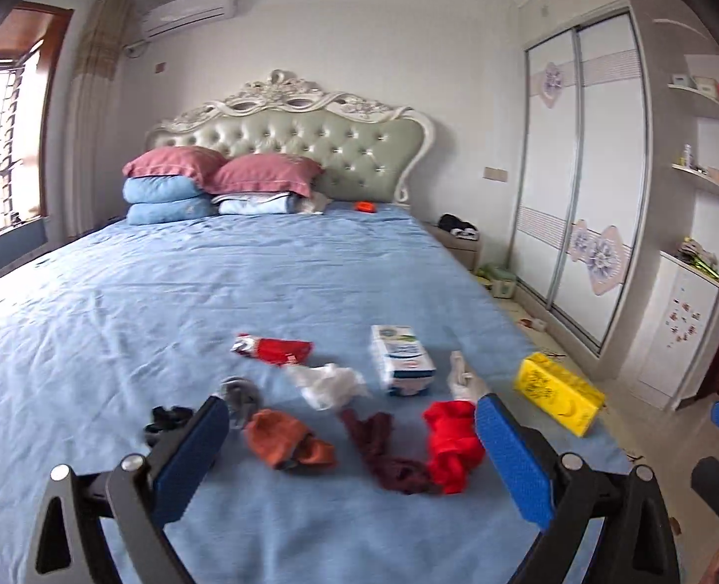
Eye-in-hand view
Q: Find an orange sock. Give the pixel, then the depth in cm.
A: 284,439, 22.1 cm
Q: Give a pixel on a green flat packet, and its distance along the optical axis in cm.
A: no green flat packet in view
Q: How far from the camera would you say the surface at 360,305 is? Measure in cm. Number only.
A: 56.1
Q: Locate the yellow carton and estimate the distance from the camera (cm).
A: 557,395, 29.0 cm
